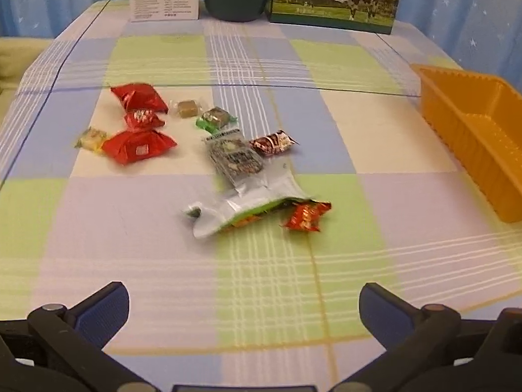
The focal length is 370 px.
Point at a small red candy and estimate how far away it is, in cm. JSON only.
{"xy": [307, 216], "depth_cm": 30.7}
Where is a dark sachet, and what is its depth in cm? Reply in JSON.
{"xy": [235, 158], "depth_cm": 34.4}
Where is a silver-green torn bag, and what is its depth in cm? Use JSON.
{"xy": [240, 210], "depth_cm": 29.9}
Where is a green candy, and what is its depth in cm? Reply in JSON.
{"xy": [216, 119], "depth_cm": 40.0}
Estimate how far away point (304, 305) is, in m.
0.268
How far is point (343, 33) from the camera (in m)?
0.673
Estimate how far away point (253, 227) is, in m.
0.317
